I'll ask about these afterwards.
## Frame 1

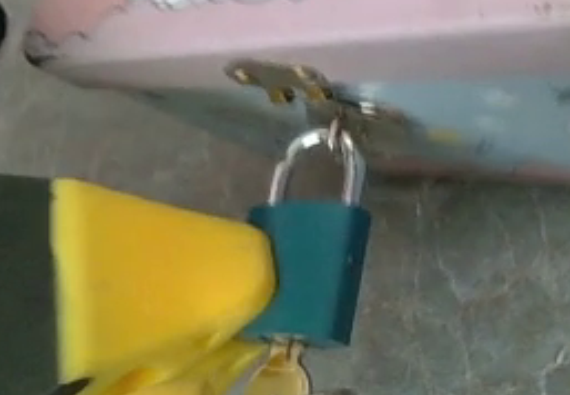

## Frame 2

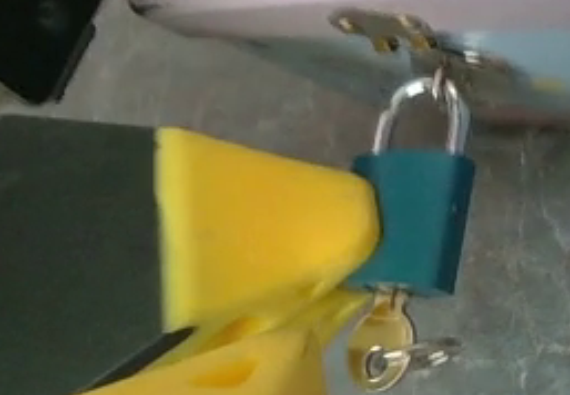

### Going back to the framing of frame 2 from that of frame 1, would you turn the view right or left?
Left

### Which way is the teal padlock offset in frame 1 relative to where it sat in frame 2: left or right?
Left

